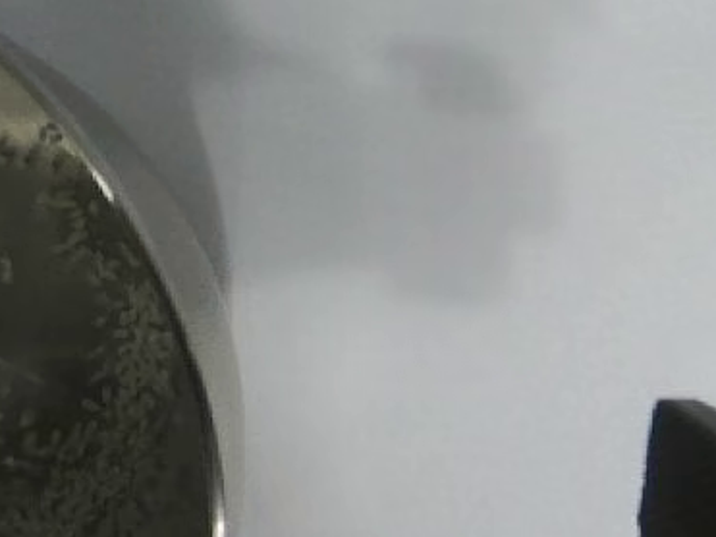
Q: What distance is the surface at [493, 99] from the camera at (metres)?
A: 0.227 m
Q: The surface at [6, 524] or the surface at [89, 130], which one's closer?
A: the surface at [89, 130]
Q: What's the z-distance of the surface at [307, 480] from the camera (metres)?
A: 0.245 m
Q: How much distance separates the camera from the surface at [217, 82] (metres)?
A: 0.236 m
